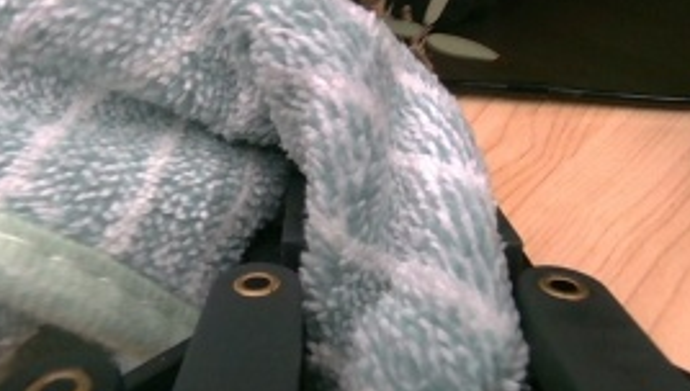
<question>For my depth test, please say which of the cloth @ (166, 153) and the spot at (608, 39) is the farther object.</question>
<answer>spot at (608, 39)</answer>
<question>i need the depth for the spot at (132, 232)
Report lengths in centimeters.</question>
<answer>8.1</answer>
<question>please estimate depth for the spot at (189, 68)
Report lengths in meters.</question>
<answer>0.082</answer>
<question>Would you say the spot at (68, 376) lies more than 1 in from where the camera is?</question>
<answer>yes</answer>
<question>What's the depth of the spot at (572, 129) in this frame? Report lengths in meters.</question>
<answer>0.163</answer>
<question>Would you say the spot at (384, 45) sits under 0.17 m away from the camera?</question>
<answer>yes</answer>
